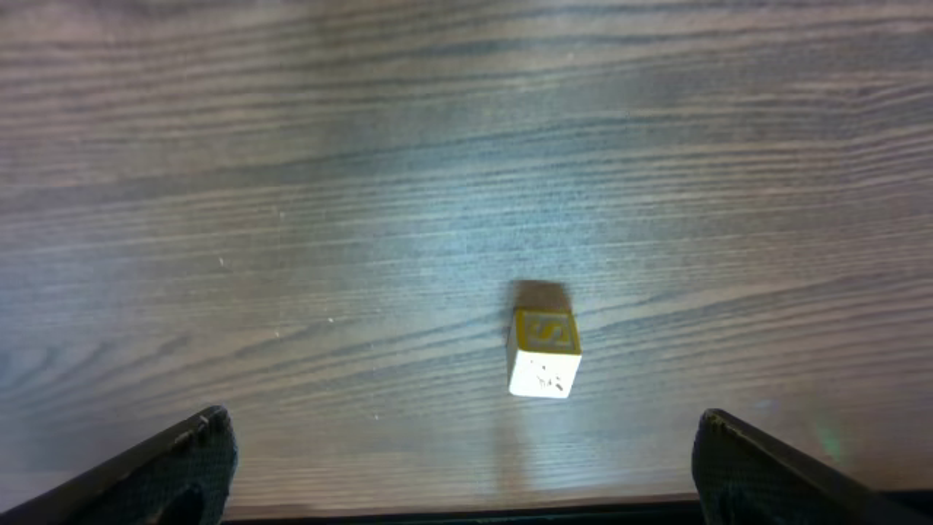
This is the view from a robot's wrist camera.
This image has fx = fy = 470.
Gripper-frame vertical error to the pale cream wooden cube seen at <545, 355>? For the arm to point straight at the pale cream wooden cube seen at <545, 355>, its up/down shift in the gripper's own frame is 5.7 cm down.
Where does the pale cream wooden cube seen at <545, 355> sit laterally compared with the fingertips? 3.7 cm right to line up with the pale cream wooden cube seen at <545, 355>.
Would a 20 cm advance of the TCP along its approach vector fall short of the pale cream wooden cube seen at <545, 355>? no
